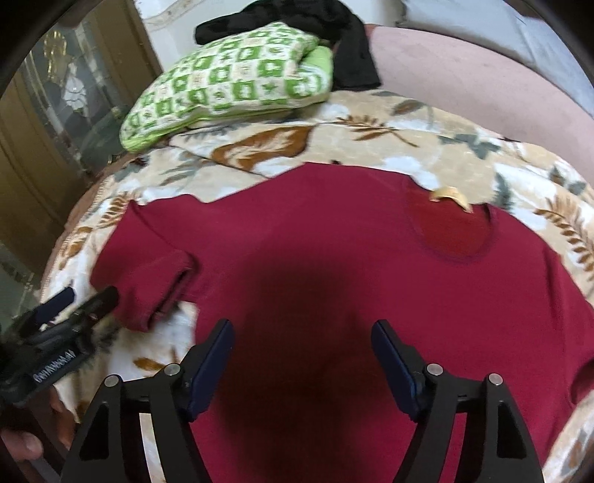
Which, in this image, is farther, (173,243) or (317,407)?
(173,243)

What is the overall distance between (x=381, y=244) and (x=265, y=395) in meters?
0.143

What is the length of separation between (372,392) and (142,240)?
26.0 cm

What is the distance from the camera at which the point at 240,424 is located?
0.120 meters

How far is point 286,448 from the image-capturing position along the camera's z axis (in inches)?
4.31

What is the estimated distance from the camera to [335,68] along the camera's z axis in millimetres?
315

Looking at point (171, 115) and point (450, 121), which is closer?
point (450, 121)

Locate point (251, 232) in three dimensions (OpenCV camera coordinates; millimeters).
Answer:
(-43, -28, 202)

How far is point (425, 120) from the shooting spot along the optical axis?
29.4 centimetres

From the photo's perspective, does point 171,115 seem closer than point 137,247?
No

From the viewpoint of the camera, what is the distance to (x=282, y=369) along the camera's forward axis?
137 mm

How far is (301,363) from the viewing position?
13.8 centimetres

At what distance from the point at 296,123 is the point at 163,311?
34.5 centimetres

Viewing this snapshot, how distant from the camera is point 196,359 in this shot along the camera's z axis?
3.13 inches

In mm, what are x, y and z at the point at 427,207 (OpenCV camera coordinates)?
(125, -54, 193)

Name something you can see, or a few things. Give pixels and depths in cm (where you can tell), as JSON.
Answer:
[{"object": "leaf-patterned blanket", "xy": [371, 148], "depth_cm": 25.8}, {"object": "green checked pillow", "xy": [230, 81], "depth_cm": 27.9}, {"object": "black garment", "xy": [334, 37]}, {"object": "dark red short-sleeved shirt", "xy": [334, 242], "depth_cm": 18.6}]

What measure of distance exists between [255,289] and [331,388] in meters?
0.089

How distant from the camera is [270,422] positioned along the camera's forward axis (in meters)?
0.120
